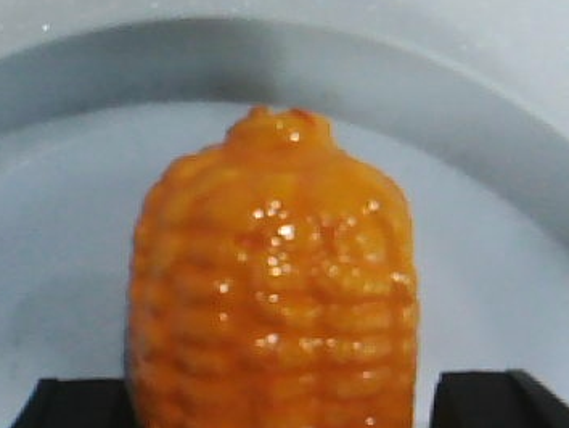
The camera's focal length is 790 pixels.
From where the camera stands, is the surface at (542, 193) or the surface at (293, 261) closer?
=> the surface at (293, 261)
From where the camera stands, is the surface at (249, 139) or the surface at (106, 332) closer?
=> the surface at (249, 139)
The surface at (555, 234) is how far from the camera (inches)?
=> around 6 in
